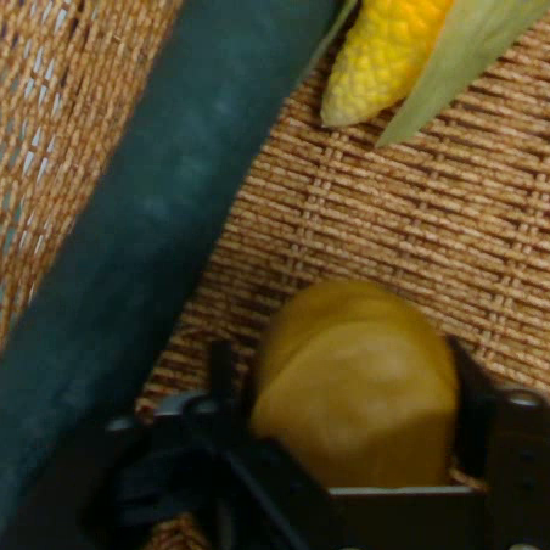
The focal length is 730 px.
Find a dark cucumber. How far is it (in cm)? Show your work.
Position in the image: (83, 349)
Opposite edges: (54, 265), (171, 330)
Size in pixels = √((171 − 54)² + (330 − 265)²) = 134 px
Physical size ≈ 3.2 cm
Distance = focal length × physical size ÷ size in pixels = 730 × 3.2 ÷ 134 = 17.4 cm
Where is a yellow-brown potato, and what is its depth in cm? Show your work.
Position in the image: (355, 383)
Opposite edges: (255, 376), (456, 395)
Size in pixels = √((456 − 255)² + (395 − 376)²) = 202 px
Physical size ≈ 4.2 cm
Distance = focal length × physical size ÷ size in pixels = 730 × 4.2 ÷ 202 = 15.2 cm
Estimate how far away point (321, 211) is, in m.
0.219
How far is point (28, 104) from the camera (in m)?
0.218
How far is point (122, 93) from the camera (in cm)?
23.1
